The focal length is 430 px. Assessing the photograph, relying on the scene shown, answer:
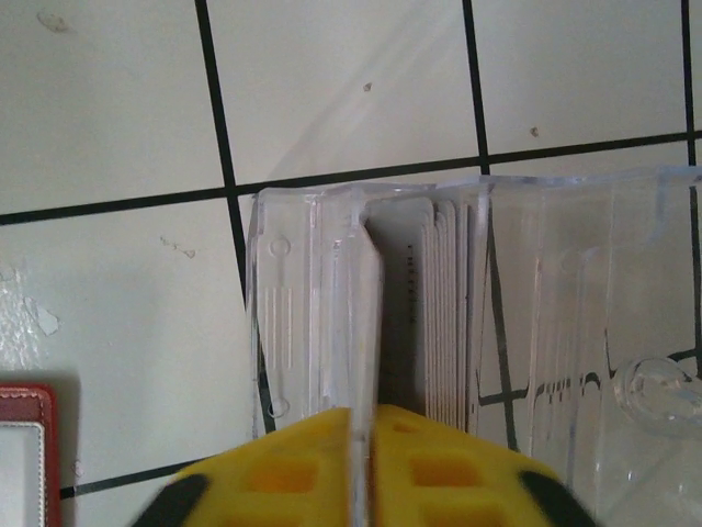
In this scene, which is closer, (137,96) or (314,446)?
(314,446)

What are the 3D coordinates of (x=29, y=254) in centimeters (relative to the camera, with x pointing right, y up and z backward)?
(-11.0, 0.5, -14.7)

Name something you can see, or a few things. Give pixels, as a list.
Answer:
- clear plastic box (570, 307)

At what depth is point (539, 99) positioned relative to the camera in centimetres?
17.6

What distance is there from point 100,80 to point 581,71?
0.608 feet

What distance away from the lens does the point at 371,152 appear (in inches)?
6.51

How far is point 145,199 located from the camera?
15.3cm

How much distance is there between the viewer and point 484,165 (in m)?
0.174

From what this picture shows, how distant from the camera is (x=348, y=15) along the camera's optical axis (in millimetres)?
160

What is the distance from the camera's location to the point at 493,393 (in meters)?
0.184

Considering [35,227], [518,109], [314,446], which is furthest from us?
[518,109]

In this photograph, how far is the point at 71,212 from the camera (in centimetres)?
14.9

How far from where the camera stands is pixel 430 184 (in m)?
0.169

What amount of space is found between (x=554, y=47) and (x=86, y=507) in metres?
0.254

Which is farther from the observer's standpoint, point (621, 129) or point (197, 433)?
point (621, 129)

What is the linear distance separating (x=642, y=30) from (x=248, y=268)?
0.627ft

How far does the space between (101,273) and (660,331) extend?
0.773ft

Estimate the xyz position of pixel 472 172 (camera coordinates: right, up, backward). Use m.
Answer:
(0.049, 0.038, -0.173)
